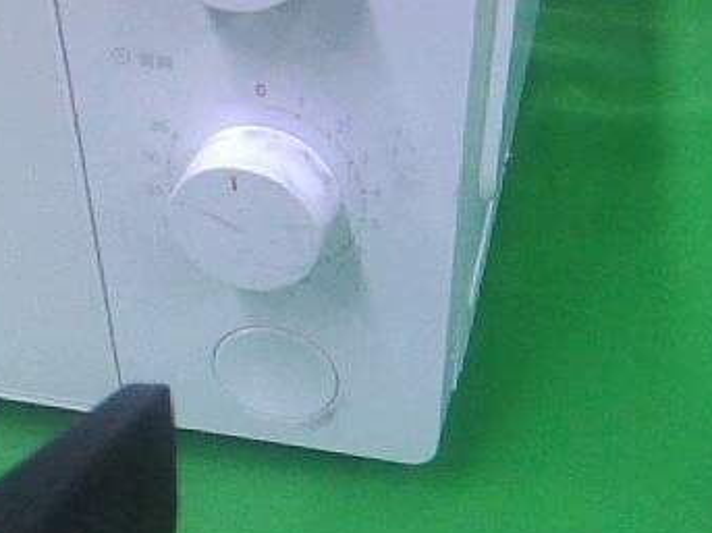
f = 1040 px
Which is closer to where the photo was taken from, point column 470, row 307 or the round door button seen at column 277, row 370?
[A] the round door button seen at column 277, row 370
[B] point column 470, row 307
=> A
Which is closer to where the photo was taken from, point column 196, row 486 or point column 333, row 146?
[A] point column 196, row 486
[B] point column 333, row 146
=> B
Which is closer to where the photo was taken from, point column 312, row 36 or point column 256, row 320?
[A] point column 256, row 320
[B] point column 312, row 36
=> B
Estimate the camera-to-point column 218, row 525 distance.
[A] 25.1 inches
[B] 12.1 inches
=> B
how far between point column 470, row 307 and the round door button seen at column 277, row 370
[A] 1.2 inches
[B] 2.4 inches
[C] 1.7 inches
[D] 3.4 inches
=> D
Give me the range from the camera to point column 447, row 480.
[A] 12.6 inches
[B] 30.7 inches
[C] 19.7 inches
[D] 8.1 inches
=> A
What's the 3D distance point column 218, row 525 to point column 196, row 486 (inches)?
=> 0.6 inches
